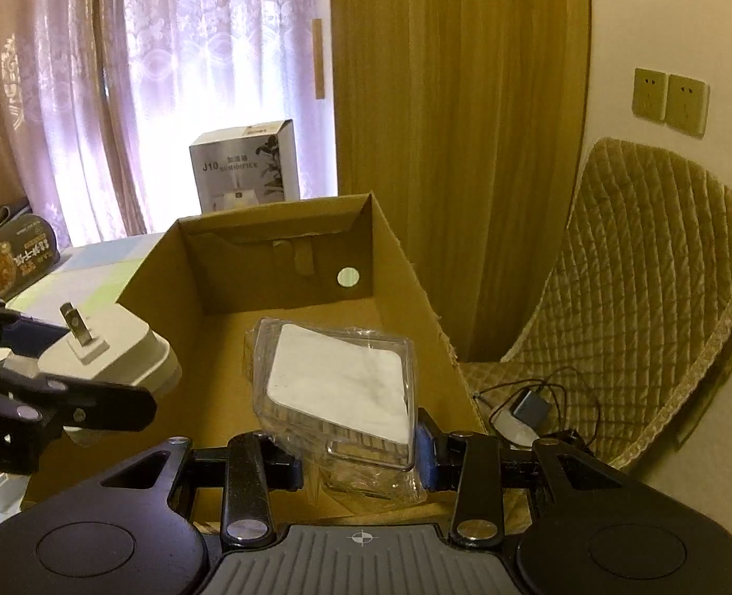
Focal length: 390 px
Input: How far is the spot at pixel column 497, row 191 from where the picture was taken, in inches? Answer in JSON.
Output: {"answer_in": 28.9}
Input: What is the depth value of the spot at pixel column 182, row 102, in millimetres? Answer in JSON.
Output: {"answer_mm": 1250}
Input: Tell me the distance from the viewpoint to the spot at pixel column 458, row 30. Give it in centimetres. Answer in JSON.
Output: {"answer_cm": 55.6}
